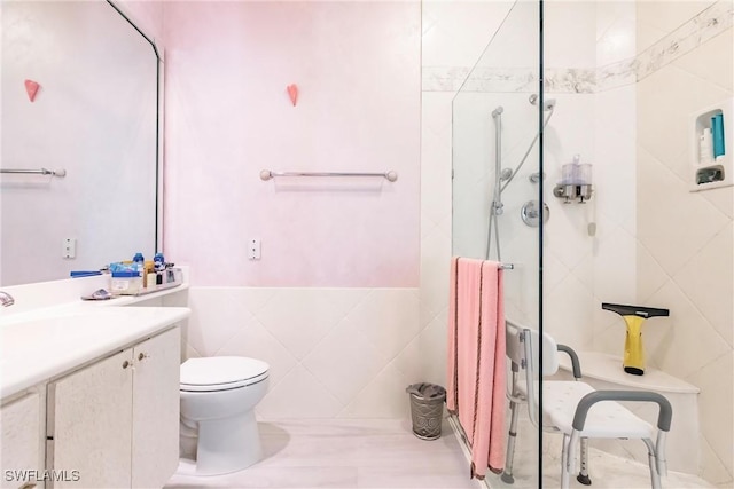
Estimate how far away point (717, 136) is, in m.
1.433
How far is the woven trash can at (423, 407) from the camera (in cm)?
169.1
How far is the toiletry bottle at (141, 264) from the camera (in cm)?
153.8
